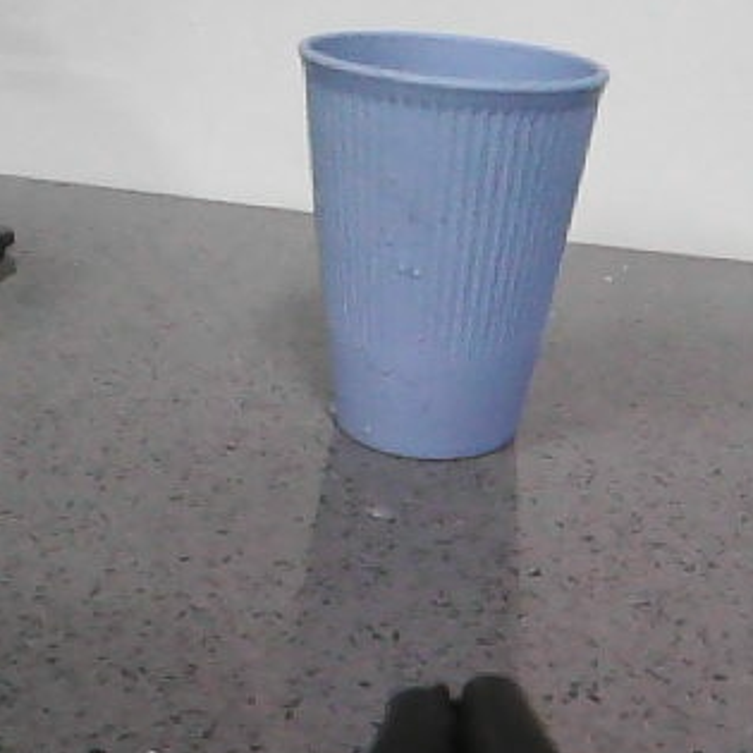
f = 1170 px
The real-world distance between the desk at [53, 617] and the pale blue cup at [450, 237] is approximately 13.0 centimetres.
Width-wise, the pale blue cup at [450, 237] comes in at 6.6 centimetres.
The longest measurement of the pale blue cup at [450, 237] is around 12.6 centimetres.
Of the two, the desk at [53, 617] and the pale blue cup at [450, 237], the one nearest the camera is the desk.
